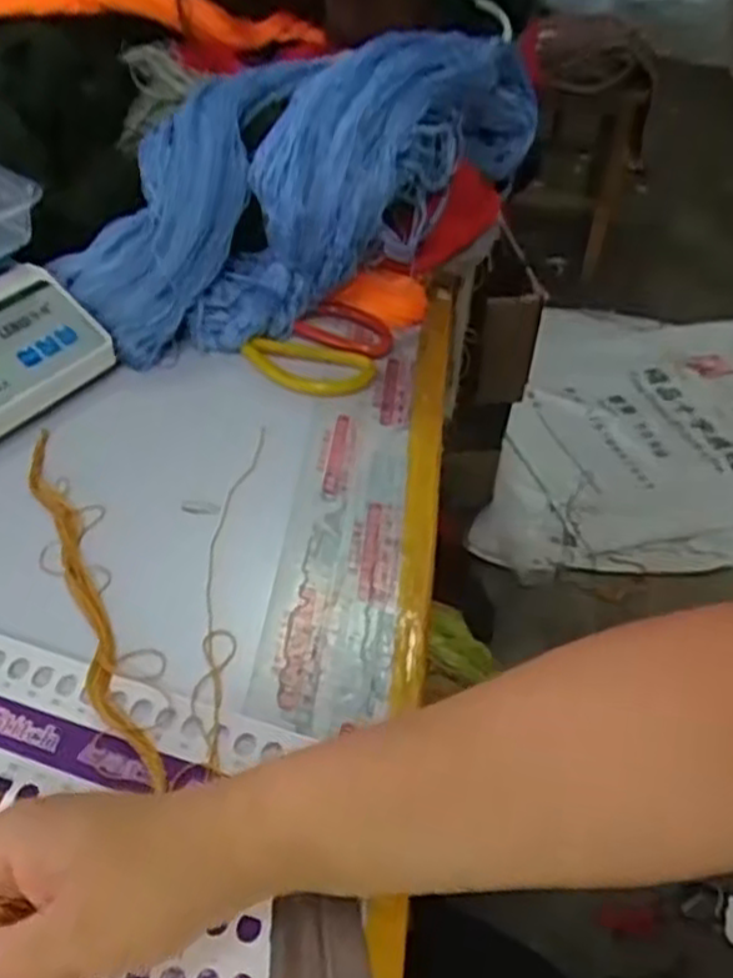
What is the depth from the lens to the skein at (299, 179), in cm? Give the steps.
Edges: (89, 312), (510, 43)
True size across the line of sight ≈ 37.5 cm
Apparent size = √((510 − 89)² + (312 − 43)²) = 500 px
Focal length ≈ 880 px
Depth = focal length × true size / apparent size = 880 × 37.5 / 500 = 66.0 cm
